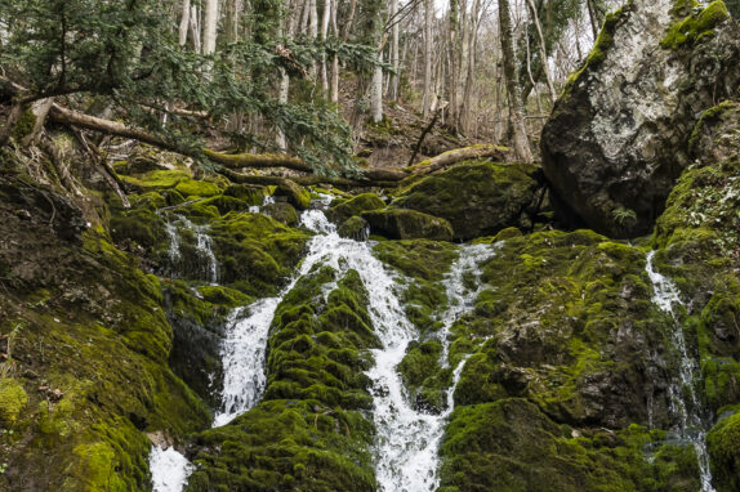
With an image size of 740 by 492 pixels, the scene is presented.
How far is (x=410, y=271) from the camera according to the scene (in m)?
10.6

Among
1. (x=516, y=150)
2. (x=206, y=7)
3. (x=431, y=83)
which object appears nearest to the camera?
(x=516, y=150)

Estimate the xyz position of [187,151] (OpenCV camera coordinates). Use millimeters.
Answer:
(-1847, -947, 7763)

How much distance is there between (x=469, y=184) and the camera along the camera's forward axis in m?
12.8

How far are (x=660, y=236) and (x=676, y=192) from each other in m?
0.81

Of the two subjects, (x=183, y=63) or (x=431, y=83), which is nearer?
(x=183, y=63)

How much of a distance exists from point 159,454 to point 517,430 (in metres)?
3.31

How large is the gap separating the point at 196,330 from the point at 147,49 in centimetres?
325

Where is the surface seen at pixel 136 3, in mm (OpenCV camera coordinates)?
(-1987, -2058, 6603)

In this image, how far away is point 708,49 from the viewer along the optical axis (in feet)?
36.9

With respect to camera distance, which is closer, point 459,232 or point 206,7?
point 459,232

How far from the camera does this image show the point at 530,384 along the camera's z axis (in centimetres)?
757

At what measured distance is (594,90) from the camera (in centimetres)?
1136

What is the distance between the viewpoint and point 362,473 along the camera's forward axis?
6.72 metres

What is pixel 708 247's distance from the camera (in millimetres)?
8769

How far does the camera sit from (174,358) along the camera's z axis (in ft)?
27.4

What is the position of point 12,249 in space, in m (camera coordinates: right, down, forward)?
(-3.43, 0.05, 7.34)

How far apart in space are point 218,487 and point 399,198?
771cm

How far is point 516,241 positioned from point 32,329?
698 centimetres

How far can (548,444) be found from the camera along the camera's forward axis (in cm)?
691

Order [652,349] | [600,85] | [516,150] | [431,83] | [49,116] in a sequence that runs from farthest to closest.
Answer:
[431,83], [516,150], [600,85], [49,116], [652,349]

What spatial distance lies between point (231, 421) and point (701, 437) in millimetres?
4600

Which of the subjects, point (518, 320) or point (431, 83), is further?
point (431, 83)
